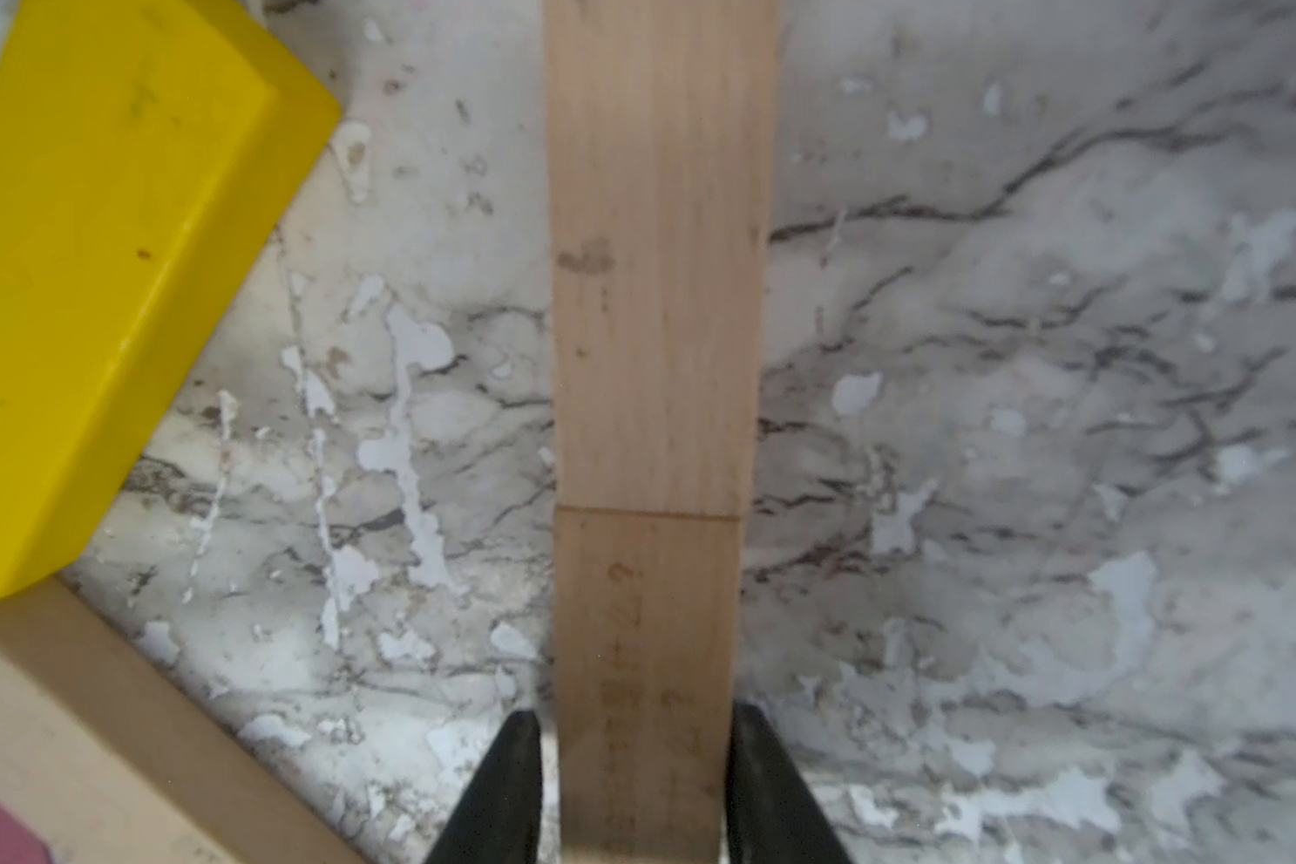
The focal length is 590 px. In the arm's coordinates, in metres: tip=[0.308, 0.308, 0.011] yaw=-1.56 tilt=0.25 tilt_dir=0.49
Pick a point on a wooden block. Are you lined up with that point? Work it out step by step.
Wooden block: at (40, 703)
Spot straight below the gripper: (620, 747)
Offset right in the image ≈ -0.096 m
Offset up in the image ≈ 0.005 m
Image right, in the arm's axes = (cos(yaw), sin(yaw)) = (cos(-1.56), sin(-1.56)) = (0.011, -1.000)
Image up, in the arm's axes = (-sin(yaw), cos(yaw)) = (1.000, 0.011)
Move = offset right · image right + offset up · image up = -0.096 · (0.011, -1.000) + 0.005 · (1.000, 0.011) = (0.004, 0.096) m
Goal = tip + move = (0.308, 0.308) + (0.004, 0.096) = (0.312, 0.404) m
Length of the move = √(0.004² + 0.096²) = 0.096 m
Lined up (within 0.02 m)? 0.096 ≥ 0.02, so no
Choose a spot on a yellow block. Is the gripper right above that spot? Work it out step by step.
Yellow block: at (156, 121)
Spot straight below the gripper: (620, 747)
Offset right in the image ≈ -0.053 m
Offset up in the image ≈ 0.086 m
Image right, in the arm's axes = (cos(yaw), sin(yaw)) = (cos(-1.56), sin(-1.56)) = (0.011, -1.000)
Image up, in the arm's axes = (-sin(yaw), cos(yaw)) = (1.000, 0.011)
Move = offset right · image right + offset up · image up = -0.053 · (0.011, -1.000) + 0.086 · (1.000, 0.011) = (0.085, 0.054) m
Goal = tip + move = (0.308, 0.308) + (0.085, 0.054) = (0.393, 0.362) m
Length of the move = √(0.085² + 0.054²) = 0.101 m
Lined up (within 0.02 m)? 0.101 ≥ 0.02, so no
